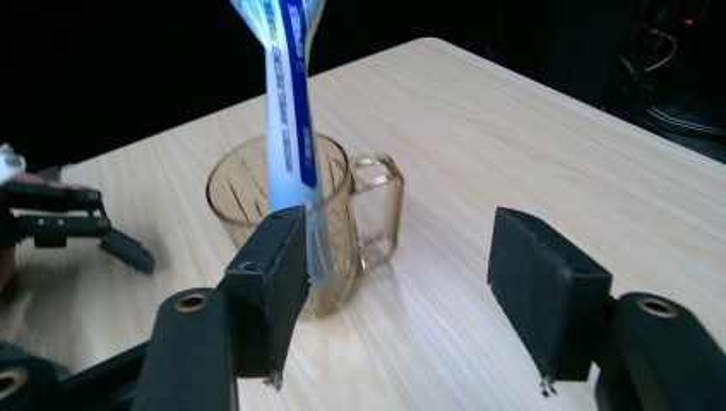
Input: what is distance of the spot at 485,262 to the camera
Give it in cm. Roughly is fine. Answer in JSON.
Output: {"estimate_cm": 27}
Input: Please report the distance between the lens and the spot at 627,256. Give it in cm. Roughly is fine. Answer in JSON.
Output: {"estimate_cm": 26}
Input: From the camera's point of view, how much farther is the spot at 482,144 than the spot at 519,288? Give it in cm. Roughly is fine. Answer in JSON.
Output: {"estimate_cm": 27}
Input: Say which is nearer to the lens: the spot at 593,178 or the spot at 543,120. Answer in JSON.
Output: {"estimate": "spot at 593,178"}
